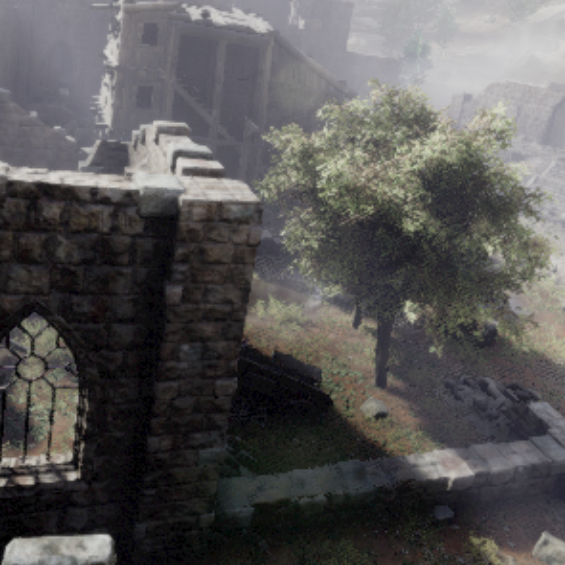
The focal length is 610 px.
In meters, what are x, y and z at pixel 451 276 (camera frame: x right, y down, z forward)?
(4.35, -0.24, 15.91)

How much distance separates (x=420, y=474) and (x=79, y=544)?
11189mm

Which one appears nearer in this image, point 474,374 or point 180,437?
point 180,437

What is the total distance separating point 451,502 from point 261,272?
41.2ft

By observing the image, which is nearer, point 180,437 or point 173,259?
point 173,259

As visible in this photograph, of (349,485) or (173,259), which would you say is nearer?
(173,259)

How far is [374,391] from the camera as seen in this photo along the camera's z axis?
18.3 metres

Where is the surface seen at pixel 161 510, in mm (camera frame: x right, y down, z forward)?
(-2023, 3719, 11180)

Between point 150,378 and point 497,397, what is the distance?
37.8ft

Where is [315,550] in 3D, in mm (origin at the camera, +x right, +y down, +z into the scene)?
(616, 4817, 12331)

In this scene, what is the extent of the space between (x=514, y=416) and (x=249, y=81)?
20.6 meters

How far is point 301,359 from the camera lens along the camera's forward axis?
19.2 meters

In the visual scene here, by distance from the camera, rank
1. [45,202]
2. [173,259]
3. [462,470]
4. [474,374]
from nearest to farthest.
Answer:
1. [45,202]
2. [173,259]
3. [462,470]
4. [474,374]

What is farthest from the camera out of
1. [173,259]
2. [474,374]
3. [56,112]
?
[56,112]

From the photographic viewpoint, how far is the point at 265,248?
86.1 ft

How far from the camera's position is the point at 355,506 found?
13116mm

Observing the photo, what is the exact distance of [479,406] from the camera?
17.9 m

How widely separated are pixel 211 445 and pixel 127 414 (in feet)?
4.98

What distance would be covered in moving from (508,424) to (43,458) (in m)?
12.0

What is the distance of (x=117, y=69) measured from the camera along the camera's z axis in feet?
85.4

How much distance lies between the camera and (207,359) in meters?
10.2

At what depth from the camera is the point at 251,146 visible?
29437mm

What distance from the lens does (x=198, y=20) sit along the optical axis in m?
25.4
